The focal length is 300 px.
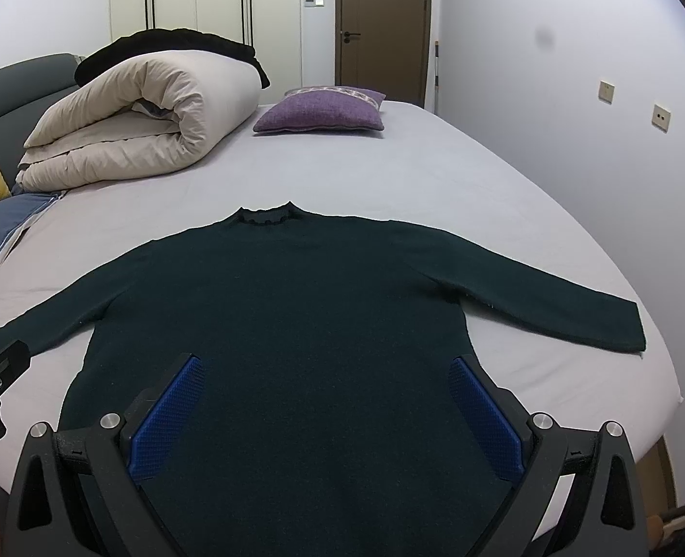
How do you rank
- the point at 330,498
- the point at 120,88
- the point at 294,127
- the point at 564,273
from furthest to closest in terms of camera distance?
the point at 294,127
the point at 120,88
the point at 564,273
the point at 330,498

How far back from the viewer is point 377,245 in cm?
42.1

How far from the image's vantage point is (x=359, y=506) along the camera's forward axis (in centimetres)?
17.9

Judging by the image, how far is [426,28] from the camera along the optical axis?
194.2cm

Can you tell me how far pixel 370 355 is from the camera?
0.952 ft

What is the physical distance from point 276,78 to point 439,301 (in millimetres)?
2232

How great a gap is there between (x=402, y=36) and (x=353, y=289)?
109.39 inches

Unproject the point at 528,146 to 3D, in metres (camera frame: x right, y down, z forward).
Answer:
(1.065, -0.739, 1.356)

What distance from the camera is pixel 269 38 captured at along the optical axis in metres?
1.625

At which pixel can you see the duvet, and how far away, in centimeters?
[141,121], 63.4 centimeters

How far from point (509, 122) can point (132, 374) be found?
2043 mm

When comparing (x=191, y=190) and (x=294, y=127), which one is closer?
(x=191, y=190)

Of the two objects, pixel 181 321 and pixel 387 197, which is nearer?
pixel 181 321

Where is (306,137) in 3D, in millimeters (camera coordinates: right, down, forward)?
(-106, -432, 847)

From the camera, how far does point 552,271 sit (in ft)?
1.287

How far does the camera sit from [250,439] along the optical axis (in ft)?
0.719

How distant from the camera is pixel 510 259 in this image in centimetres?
42.0

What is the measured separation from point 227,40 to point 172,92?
55.5 cm
